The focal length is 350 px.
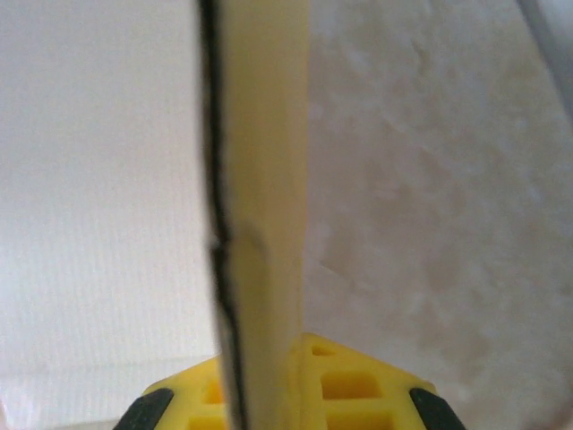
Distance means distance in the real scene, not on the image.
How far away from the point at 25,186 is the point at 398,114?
24.6 centimetres

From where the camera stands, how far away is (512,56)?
0.956 ft

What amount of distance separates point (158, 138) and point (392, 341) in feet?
0.68

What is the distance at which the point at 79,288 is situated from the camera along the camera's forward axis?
0.651 ft

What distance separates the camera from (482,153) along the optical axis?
0.28m

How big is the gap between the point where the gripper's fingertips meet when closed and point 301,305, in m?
0.14

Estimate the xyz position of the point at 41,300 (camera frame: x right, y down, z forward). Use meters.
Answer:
(-0.136, 0.045, 0.194)

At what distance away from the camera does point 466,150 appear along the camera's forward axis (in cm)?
27.4

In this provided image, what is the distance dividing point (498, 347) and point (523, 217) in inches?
4.18

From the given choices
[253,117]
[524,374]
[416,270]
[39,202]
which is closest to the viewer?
[39,202]

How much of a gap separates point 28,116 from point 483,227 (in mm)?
318

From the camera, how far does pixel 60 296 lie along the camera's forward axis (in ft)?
0.64

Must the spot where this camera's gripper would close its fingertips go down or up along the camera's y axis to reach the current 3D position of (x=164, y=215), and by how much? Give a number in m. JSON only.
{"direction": "up", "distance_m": 0.037}

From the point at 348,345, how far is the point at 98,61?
0.785 feet

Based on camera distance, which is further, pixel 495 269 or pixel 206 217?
pixel 495 269

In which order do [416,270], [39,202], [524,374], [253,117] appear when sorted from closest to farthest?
[39,202]
[253,117]
[416,270]
[524,374]

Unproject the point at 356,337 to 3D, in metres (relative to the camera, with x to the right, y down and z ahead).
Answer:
(0.048, 0.082, 0.242)

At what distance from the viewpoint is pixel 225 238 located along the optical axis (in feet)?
0.73

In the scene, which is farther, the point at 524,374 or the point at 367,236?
the point at 524,374

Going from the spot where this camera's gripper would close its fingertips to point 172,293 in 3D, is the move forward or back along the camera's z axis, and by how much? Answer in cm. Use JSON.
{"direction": "forward", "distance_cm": 11.7}

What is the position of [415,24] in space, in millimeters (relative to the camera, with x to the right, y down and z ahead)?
(99, -149, 269)

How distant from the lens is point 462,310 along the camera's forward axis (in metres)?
0.27

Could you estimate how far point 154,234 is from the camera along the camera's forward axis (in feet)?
0.69

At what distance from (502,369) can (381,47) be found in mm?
264

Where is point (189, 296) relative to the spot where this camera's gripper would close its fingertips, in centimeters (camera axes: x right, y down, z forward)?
(-6.0, 1.2, 11.9)

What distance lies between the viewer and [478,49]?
0.928ft

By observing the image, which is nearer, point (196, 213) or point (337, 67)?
point (196, 213)
